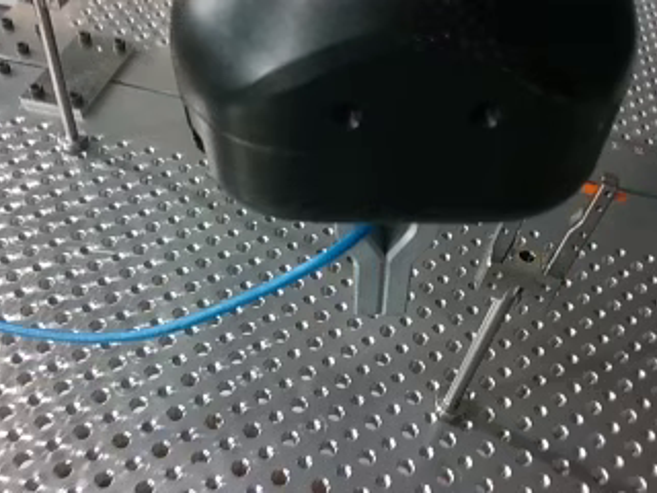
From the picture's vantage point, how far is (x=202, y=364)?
339 millimetres

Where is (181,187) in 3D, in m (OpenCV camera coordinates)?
(-0.101, -0.040, 0.431)

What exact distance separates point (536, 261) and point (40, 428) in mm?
247

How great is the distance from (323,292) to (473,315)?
0.093 m

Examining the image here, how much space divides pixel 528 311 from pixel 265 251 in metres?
0.170

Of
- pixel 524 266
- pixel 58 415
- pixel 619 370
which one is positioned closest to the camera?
pixel 524 266

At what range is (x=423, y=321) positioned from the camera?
14.74 inches

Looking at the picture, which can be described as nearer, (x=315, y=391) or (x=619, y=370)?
(x=315, y=391)

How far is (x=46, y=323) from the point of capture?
347mm

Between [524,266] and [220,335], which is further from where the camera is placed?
[220,335]

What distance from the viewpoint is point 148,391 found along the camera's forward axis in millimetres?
326

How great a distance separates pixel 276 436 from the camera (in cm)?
31.6

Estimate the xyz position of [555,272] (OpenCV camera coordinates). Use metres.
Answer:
(0.088, 0.010, 0.241)

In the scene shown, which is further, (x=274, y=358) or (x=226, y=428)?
(x=274, y=358)

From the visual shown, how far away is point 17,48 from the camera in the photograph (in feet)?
1.699

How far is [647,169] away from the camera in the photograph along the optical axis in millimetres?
501

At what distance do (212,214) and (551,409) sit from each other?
241mm

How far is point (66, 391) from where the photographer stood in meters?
0.326

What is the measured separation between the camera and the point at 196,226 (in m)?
0.408

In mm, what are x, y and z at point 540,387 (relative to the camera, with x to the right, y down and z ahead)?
(120, 80, 352)

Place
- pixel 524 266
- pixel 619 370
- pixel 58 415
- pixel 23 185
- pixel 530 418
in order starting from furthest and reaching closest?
pixel 23 185
pixel 619 370
pixel 530 418
pixel 58 415
pixel 524 266

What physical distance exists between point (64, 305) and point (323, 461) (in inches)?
6.75

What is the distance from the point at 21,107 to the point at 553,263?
1.327ft
